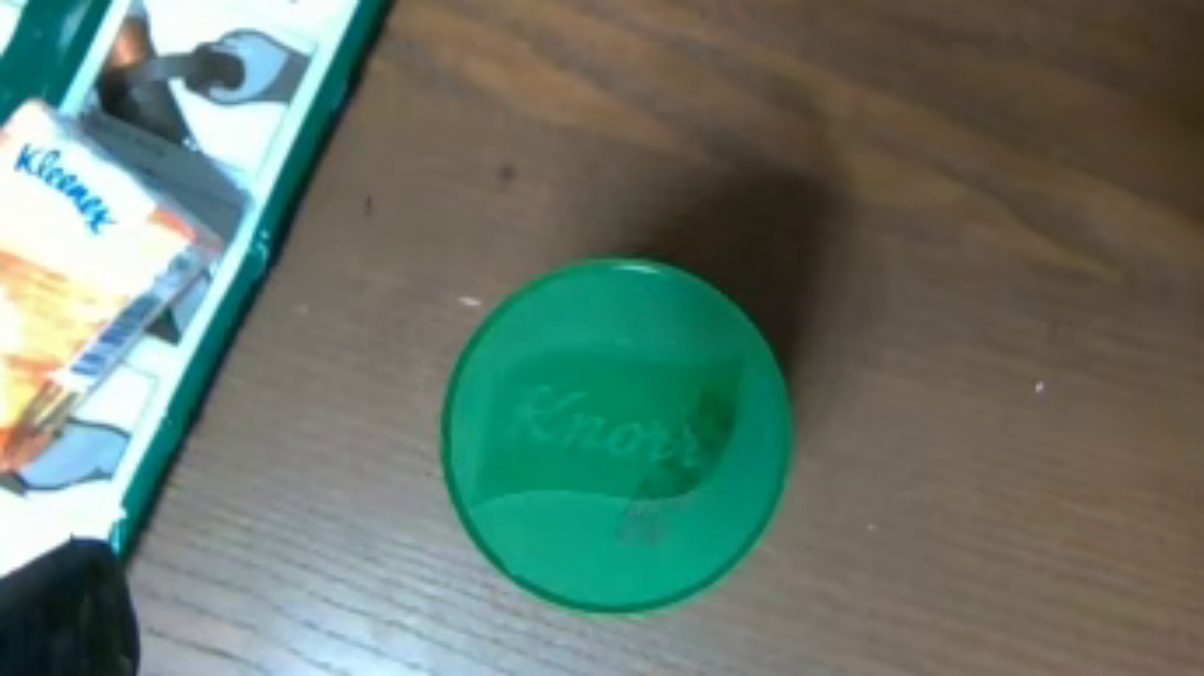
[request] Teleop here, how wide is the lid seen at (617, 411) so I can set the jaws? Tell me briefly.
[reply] The width across the lid seen at (617, 411) works out to 63mm.
